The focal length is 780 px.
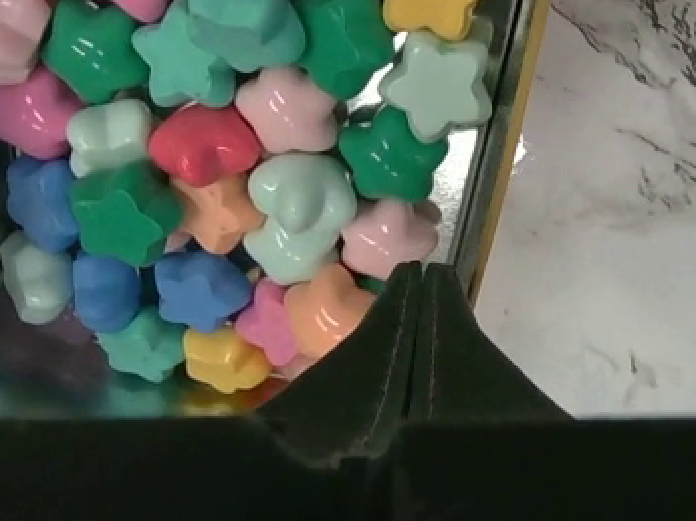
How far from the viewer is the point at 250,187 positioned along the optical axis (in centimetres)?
17.6

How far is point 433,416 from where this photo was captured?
8.1 cm

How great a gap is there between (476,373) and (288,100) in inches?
3.48

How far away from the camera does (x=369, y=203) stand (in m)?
0.180

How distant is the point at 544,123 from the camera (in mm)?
176

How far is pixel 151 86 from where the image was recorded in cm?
16.9

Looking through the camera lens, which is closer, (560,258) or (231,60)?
(231,60)

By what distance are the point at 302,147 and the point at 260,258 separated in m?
0.031

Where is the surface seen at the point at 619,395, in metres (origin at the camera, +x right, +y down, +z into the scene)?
(0.077, 0.039, 0.218)

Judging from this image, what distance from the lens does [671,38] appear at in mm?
159

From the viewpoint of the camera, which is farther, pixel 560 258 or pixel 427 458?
pixel 560 258

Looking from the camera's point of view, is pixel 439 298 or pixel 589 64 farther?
pixel 589 64

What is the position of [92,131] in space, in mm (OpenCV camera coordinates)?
(-55, -28, 175)

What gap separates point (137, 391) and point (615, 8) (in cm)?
15.6

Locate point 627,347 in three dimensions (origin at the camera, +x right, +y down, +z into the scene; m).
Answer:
(0.077, 0.024, 0.209)

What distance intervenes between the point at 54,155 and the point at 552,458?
172 mm

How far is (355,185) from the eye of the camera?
17.5 centimetres

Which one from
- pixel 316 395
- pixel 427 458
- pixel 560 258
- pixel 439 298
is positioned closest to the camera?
pixel 427 458

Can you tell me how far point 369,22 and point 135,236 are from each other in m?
0.070

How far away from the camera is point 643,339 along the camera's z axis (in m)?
0.206

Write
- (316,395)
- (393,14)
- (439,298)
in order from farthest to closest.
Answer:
(393,14) → (439,298) → (316,395)

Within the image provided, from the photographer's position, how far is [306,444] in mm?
73
